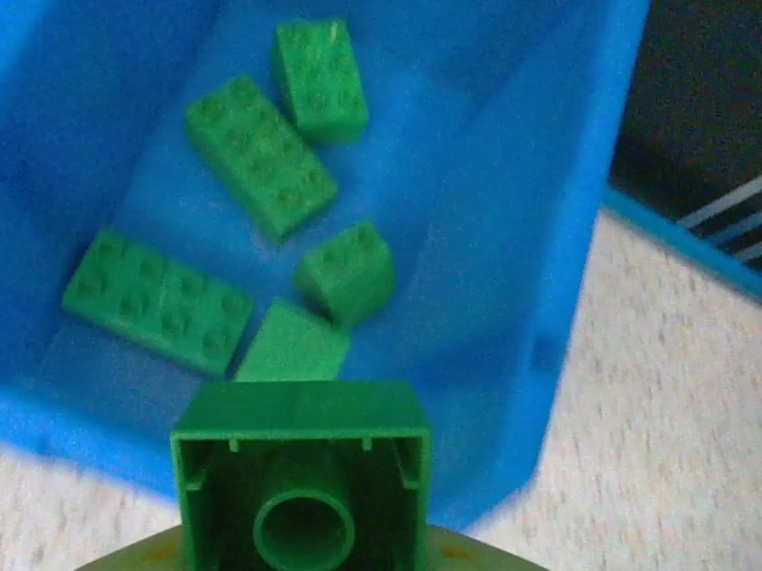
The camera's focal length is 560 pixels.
The width of the green studded plastic brick at pixel (125, 287) is 0.033 m.
To grasp the small green brick at pixel (346, 273), the gripper must open about 0.035 m.
The distance between the lens and the blue tray at pixel (39, 137) is 0.145 m.
From where the picture was taken, the small green brick at pixel (346, 273) is about 0.211 m away.
A ruler laid along the green studded plastic brick at pixel (125, 287) would read about 0.062 m.
